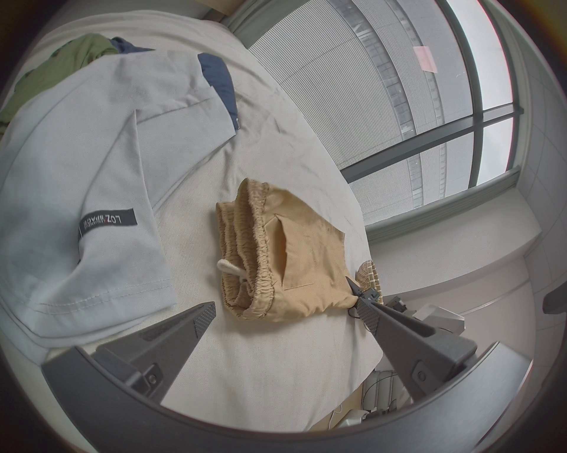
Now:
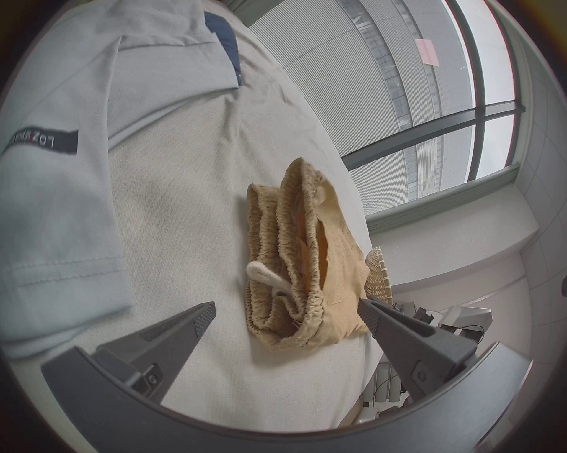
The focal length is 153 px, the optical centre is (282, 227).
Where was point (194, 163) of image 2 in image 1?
[204, 216]
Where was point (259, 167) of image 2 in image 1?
hidden
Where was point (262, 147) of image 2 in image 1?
hidden
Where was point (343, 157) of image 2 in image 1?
[344, 169]
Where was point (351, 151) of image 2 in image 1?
[356, 161]
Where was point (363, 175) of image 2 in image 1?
[367, 184]
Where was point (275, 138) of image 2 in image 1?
[267, 175]
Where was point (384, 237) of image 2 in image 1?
[389, 245]
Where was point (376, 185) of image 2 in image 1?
[379, 193]
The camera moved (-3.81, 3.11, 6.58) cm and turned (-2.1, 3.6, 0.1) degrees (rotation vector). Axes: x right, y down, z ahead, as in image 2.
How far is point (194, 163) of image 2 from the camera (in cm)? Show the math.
Same point in image 1: (204, 216)
Lens distortion: too large to triangulate
Estimated depth: about 10.6 cm
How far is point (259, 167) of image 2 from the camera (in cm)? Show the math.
Same point in image 1: hidden, so can't triangulate
Estimated depth: about 17.9 cm
